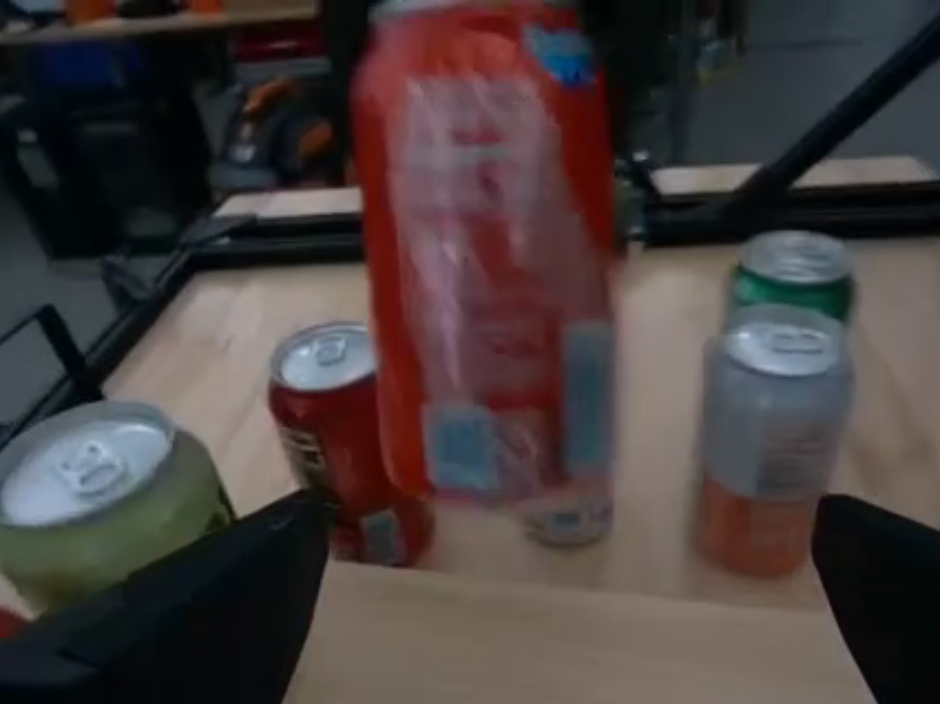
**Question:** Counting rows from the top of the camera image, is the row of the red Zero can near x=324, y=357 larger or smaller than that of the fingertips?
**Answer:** smaller

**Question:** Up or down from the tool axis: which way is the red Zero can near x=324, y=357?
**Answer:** down

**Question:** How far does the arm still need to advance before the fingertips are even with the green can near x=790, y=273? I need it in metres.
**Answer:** 0.246 m

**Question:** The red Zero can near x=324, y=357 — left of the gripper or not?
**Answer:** yes

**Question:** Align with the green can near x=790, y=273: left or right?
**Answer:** right

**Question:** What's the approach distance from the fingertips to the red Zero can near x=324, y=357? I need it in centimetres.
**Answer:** 21.7 cm

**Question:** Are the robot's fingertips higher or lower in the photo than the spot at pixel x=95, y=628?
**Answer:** higher

